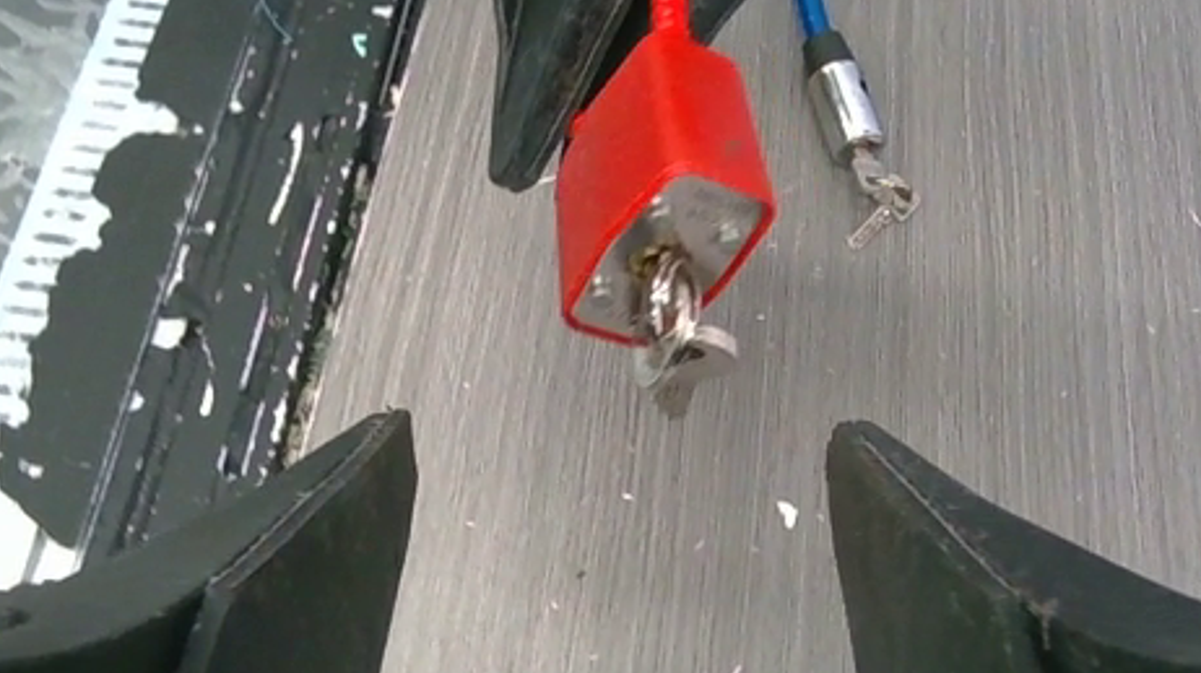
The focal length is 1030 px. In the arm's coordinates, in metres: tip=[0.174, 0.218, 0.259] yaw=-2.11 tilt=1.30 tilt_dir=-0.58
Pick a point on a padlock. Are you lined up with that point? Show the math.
Padlock: pixel (661, 175)
Going straight down, the gripper lands at: (618, 440)
Error right in the image: about 0.002 m
Error up in the image: about 0.022 m
Image right, in the arm's axes = (cos(yaw), sin(yaw)) = (cos(-2.11), sin(-2.11)) = (-0.513, -0.858)
Image up, in the arm's axes = (-sin(yaw), cos(yaw)) = (0.858, -0.513)
Move = error right * image right + error up * image up = 0.002 * (-0.513, -0.858) + 0.022 * (0.858, -0.513) = (0.018, -0.013) m
Goal = tip + move = (0.174, 0.218) + (0.018, -0.013) = (0.192, 0.205) m
Distance to move = sqrt(0.018^2 + (-0.013)^2) = 0.022 m
Lined up (within 0.02 m)? 0.022 >= 0.02, so no
